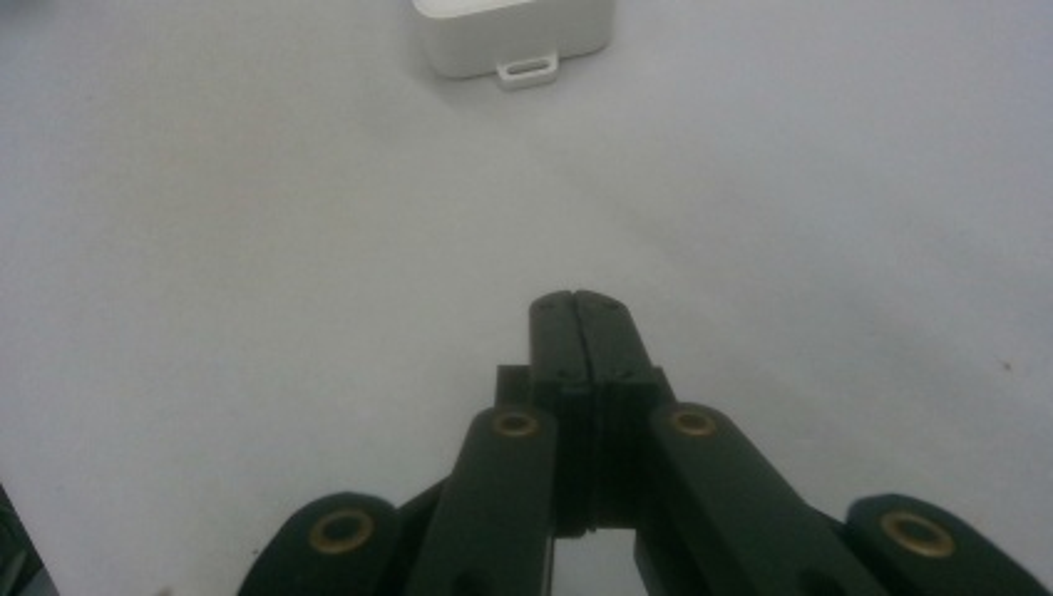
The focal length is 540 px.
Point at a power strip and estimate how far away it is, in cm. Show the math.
Location: (512, 36)
Edges: (420, 39), (609, 39)
Span in pixels = 609 − 420 = 189 px
True span ≈ 6.7 cm
Depth = focal length × true span ÷ span in pixels = 540 × 6.7 ÷ 189 = 19.1 cm
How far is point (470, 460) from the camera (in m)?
0.065
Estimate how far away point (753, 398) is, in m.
0.149
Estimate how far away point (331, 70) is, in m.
0.209
